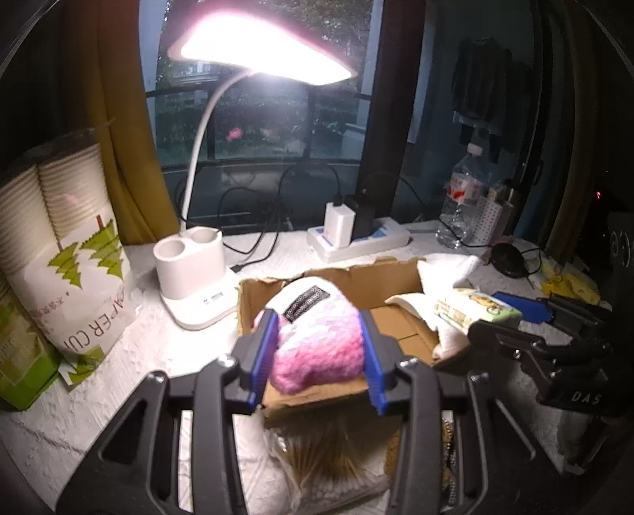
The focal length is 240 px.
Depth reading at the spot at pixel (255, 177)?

Approximately 18.2 in.

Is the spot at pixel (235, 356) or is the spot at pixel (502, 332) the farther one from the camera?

Looks like the spot at pixel (502, 332).

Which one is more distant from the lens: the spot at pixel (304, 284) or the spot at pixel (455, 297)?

The spot at pixel (455, 297), it's more distant.

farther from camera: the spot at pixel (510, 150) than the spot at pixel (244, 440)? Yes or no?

yes

